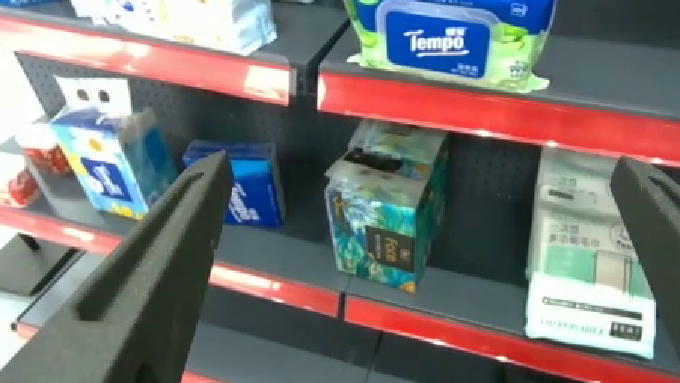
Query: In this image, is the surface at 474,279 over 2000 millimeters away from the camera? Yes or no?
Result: no
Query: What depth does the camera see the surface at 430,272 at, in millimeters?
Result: 789 millimeters
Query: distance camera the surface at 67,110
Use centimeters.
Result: 83.3 centimeters
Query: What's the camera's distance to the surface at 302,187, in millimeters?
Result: 950 millimeters
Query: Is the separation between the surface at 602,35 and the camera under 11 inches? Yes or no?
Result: no
